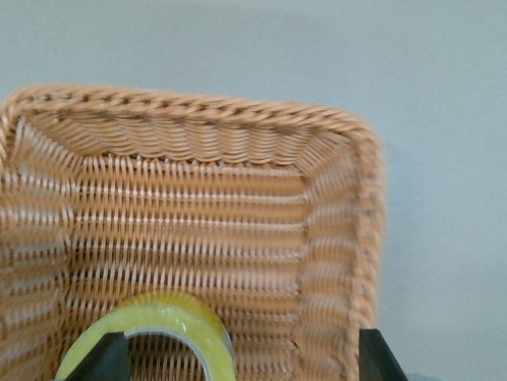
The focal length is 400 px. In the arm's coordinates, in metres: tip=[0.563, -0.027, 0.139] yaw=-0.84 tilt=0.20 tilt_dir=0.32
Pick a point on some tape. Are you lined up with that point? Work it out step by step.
Tape: pixel (170, 314)
Where the gripper would land: (239, 285)
Offset right in the picture ~ -0.041 m
Offset up in the picture ~ -0.006 m
Picture right, in the arm's axes = (cos(yaw), sin(yaw)) = (cos(-0.84), sin(-0.84)) = (0.667, -0.745)
Picture up, in the arm's axes = (-sin(yaw), cos(yaw)) = (0.745, 0.667)
Move = offset right * picture right + offset up * picture up = -0.041 * (0.667, -0.745) + (-0.006) * (0.745, 0.667) = (-0.032, 0.027) m
New position = tip + move = (0.563, -0.027) + (-0.032, 0.027) = (0.531, 0.000) m
Length of the move = sqrt((-0.032)**2 + 0.027**2) = 0.042 m
Lined up (within 0.02 m)? 0.042 >= 0.02, so no
